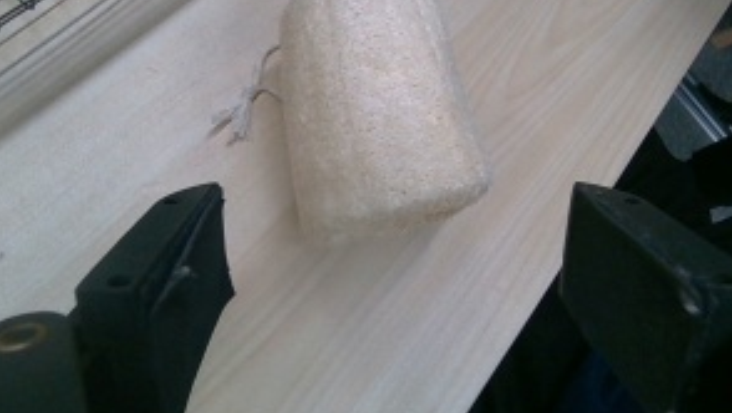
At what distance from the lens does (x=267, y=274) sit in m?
0.193

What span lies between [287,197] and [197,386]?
0.235ft

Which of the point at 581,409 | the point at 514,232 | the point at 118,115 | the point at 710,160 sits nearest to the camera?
the point at 118,115

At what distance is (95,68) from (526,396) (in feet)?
0.900

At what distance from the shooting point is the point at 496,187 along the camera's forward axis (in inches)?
9.46

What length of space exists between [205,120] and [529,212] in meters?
0.146

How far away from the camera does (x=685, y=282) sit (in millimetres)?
70

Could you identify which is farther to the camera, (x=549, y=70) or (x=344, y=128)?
(x=549, y=70)

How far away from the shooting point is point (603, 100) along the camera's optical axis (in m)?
0.277

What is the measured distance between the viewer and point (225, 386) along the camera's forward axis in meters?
0.181

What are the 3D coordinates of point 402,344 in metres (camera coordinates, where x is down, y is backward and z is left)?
(0.053, -0.210, -0.014)

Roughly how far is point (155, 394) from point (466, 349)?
170 mm

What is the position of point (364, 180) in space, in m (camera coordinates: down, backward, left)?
(-0.007, -0.152, 0.001)

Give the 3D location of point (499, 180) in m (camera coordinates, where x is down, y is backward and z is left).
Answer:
(-0.012, -0.242, -0.059)

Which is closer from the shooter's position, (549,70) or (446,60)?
(446,60)

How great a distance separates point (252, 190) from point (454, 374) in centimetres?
10.7

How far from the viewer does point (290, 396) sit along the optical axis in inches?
7.46

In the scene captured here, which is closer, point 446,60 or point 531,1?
point 446,60

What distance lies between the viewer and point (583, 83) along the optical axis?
0.273 m

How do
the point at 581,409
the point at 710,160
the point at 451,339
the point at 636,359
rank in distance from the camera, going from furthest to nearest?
the point at 710,160 > the point at 581,409 > the point at 451,339 > the point at 636,359

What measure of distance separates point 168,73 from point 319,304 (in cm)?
10.0

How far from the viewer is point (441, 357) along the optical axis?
21.6cm

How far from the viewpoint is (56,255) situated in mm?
166
